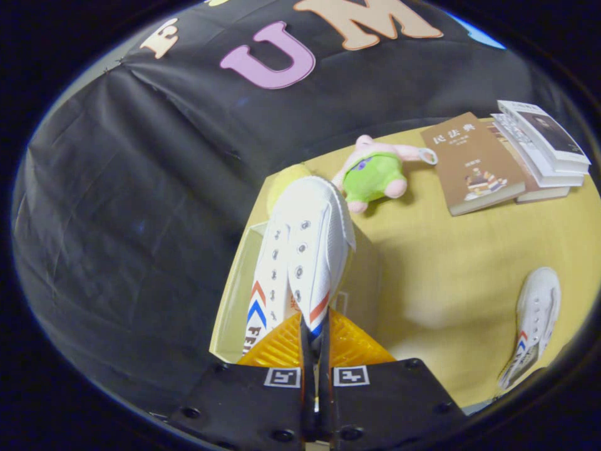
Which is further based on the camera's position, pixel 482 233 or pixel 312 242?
pixel 482 233

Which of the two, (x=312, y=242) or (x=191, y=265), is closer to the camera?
(x=312, y=242)

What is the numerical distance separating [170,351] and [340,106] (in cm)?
125.2

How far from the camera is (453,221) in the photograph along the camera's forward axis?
0.967 feet

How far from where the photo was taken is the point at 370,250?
0.30 meters

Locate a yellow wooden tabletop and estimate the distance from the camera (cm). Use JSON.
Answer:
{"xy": [462, 269], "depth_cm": 24.6}

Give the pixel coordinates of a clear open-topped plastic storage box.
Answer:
(233, 300)

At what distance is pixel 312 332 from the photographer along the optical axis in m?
0.11

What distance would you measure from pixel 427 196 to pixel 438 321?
27.3 centimetres

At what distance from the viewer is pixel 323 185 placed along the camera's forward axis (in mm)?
154

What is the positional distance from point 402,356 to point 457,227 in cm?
26.9

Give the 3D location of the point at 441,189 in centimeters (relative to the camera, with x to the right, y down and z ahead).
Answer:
(28.1, -8.8, 34.0)

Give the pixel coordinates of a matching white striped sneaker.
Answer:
(531, 322)

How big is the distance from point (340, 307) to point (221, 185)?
874 millimetres

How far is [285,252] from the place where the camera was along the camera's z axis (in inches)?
5.85

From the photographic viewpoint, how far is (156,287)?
60.8cm

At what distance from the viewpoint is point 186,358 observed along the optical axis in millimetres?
582

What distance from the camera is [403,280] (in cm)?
30.4

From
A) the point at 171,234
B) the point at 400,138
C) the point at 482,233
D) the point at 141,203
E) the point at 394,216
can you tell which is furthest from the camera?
the point at 171,234

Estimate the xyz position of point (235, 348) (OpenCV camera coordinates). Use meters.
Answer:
(-0.113, 0.228, 0.267)
